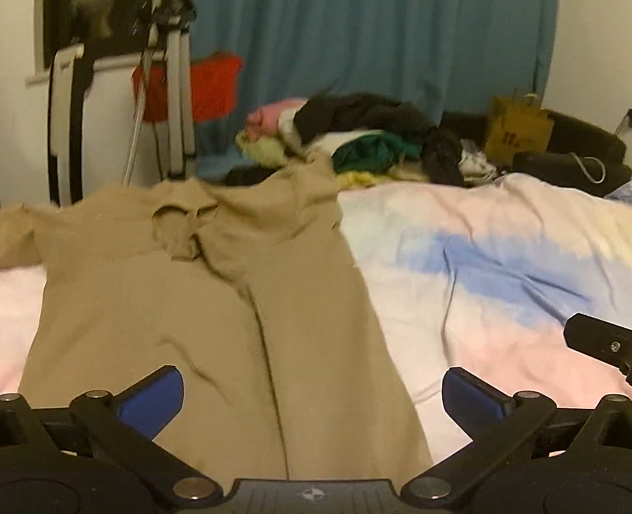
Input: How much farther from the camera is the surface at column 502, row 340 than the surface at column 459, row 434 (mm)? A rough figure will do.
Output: approximately 105 mm
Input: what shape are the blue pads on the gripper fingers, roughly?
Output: They look roughly like flat, slanted four-sided panels.
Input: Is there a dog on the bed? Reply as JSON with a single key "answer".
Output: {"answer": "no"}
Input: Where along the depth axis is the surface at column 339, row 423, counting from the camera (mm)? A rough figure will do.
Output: approximately 270 mm
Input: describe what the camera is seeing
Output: A tan collared garment is laid out on a bed with a pastel sheet, with a heap of clothes and a blue curtain behind it and black gripper parts in the foreground.
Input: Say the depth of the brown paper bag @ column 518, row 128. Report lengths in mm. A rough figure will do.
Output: approximately 1518 mm
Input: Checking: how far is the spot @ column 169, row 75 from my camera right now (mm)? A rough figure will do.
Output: approximately 903 mm
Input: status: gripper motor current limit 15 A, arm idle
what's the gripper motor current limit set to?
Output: The gripper motor current limit is 15 A.
